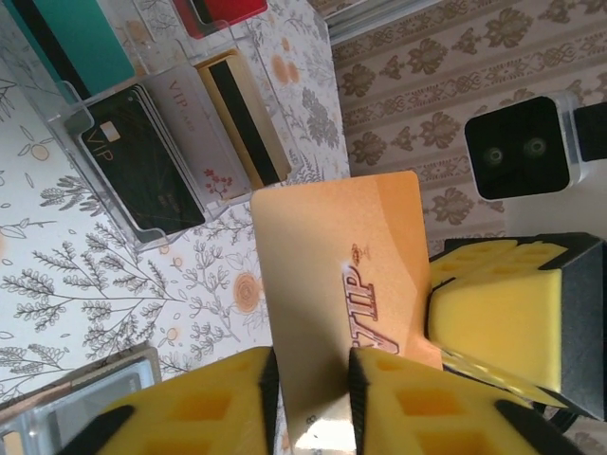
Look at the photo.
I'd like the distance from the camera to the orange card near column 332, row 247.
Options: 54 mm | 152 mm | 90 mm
90 mm

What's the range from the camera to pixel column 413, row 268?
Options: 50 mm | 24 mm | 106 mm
106 mm

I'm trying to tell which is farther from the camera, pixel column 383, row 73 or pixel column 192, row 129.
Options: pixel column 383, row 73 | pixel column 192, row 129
pixel column 383, row 73

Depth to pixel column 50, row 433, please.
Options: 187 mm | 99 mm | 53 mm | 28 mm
187 mm

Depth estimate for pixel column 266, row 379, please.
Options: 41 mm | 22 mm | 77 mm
77 mm

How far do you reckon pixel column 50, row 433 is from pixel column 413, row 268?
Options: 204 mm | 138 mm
204 mm

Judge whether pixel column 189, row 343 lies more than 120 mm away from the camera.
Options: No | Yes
Yes

